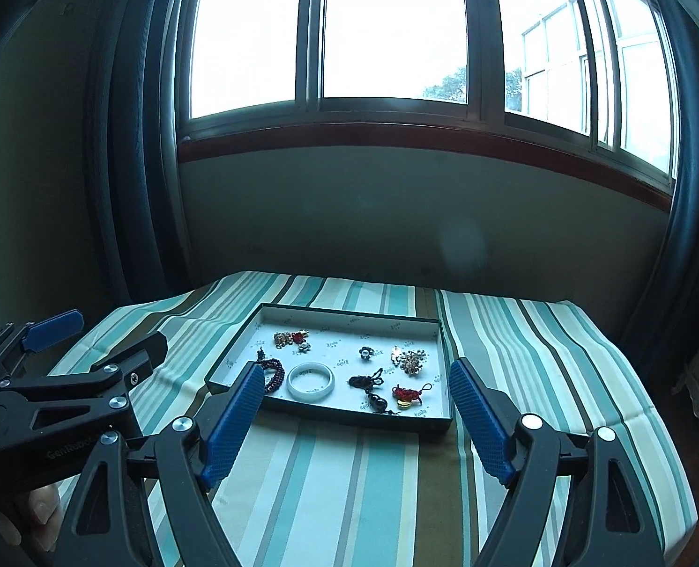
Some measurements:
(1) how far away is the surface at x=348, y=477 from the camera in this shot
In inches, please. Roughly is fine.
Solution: 10 in
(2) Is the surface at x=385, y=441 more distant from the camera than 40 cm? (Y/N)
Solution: N
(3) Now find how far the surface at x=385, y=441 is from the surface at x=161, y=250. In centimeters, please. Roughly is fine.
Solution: 95 cm
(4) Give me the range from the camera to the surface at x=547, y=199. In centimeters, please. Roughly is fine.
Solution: 73 cm
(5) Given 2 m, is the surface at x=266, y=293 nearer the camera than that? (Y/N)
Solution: Y
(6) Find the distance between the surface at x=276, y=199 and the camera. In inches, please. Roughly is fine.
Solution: 35 in
